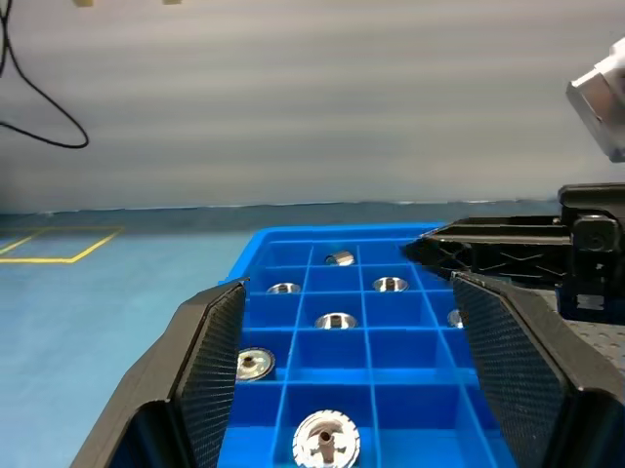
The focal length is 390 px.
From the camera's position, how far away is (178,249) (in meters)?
0.600

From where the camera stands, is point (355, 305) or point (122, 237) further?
point (122, 237)

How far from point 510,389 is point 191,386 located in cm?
6.2

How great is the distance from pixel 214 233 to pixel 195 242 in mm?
47

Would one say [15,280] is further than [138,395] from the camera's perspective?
Yes

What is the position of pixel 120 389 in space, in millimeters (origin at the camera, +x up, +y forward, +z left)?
(-25, 63, 32)

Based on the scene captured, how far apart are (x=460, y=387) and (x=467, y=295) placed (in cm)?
14.6

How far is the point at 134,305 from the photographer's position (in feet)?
1.475

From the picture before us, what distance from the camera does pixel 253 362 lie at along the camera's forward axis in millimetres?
277

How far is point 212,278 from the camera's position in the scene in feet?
1.663

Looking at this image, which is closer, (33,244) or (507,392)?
(507,392)

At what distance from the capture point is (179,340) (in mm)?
72

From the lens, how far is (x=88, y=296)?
47.0cm

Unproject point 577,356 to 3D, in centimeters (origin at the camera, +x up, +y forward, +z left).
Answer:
(-2.1, 6.5, -4.5)

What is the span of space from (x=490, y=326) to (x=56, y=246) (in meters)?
0.714

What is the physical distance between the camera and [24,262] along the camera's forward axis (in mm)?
574

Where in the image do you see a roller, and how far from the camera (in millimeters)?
(326, 440), 215 millimeters

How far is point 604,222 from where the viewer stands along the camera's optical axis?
0.140 m
